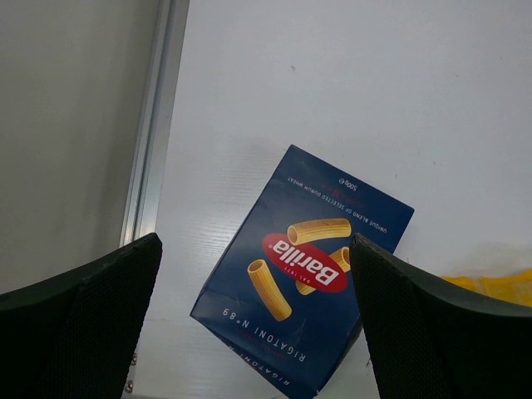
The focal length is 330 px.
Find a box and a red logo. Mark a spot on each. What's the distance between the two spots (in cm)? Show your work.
Box: at (278, 301), depth ~ 30.1 cm
Red logo: at (303, 262), depth ~ 30.4 cm
Gap in the image plane ~ 4.3 cm
Depth gap = 30.4 - 30.1 = 0.3 cm
Total distance = sqrt(gap in the image plane**2 + depth gap**2) = sqrt(4.3**2 + 0.3**2) = 4.3 cm
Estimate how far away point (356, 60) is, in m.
0.428
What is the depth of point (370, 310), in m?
0.115
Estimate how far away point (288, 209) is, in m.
0.312
